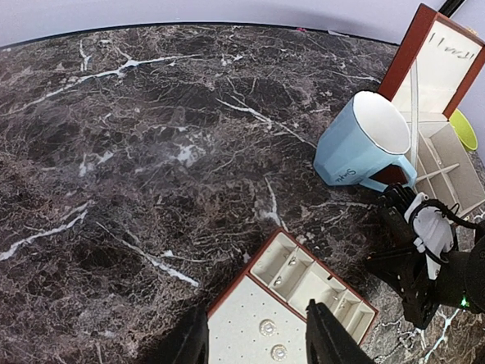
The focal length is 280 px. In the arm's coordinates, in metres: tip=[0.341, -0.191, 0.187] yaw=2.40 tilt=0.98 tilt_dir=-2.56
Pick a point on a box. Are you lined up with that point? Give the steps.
Box: pixel (450, 54)
Where the gripper would land if it went straight down: (194, 314)
Gap right in the image: about 0.314 m
Gap up in the image: about 0.308 m
Image right, in the arm's axes = (cos(yaw), sin(yaw)) = (cos(2.40), sin(2.40)) = (-0.737, 0.675)
Image up, in the arm's axes = (-sin(yaw), cos(yaw)) = (-0.675, -0.737)
Move = gap right * image right + gap up * image up = 0.314 * (-0.737, 0.675) + 0.308 * (-0.675, -0.737) = (-0.439, -0.015) m
Target = tip + move = (0.341, -0.191) + (-0.439, -0.015) = (-0.098, -0.206) m
Length of the move = sqrt((-0.439)^2 + (-0.015)^2) = 0.439 m
Lined up (within 0.02 m)? 0.439 >= 0.02, so no
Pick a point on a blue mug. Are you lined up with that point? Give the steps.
Blue mug: pixel (368, 138)
Where the gripper would land if it went straight down: (194, 314)
Gap right in the image: about 0.138 m
Gap up in the image: about 0.150 m
Image right, in the arm's axes = (cos(yaw), sin(yaw)) = (cos(2.40), sin(2.40)) = (-0.737, 0.675)
Image up, in the arm's axes = (-sin(yaw), cos(yaw)) = (-0.675, -0.737)
Move = gap right * image right + gap up * image up = 0.138 * (-0.737, 0.675) + 0.150 * (-0.675, -0.737) = (-0.203, -0.017) m
Target = tip + move = (0.341, -0.191) + (-0.203, -0.017) = (0.138, -0.208) m
Length of the move = sqrt((-0.203)^2 + (-0.017)^2) = 0.204 m
Lined up (within 0.02 m)? 0.204 >= 0.02, so no
